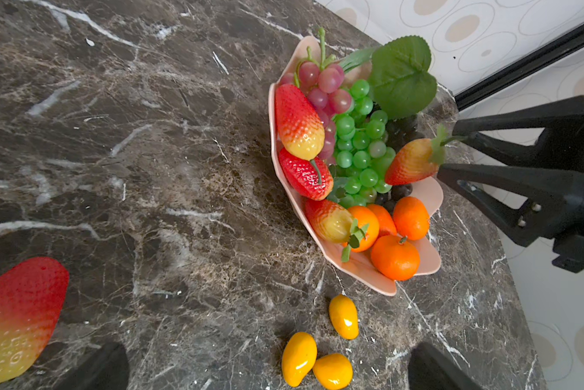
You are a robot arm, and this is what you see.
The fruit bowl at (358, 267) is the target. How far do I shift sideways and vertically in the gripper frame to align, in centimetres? The alignment correction needed for the fruit bowl at (358, 267) in the gripper's own frame is 8.4 centimetres right and 8.4 centimetres down.
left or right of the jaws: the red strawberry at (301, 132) I'm going with right.
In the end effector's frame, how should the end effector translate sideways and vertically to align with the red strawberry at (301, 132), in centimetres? It's 2.9 centimetres right and 2.7 centimetres up in the gripper's frame.
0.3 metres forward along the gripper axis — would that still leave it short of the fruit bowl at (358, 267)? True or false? False
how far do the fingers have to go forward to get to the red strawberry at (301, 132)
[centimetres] Around 15.7 centimetres forward.
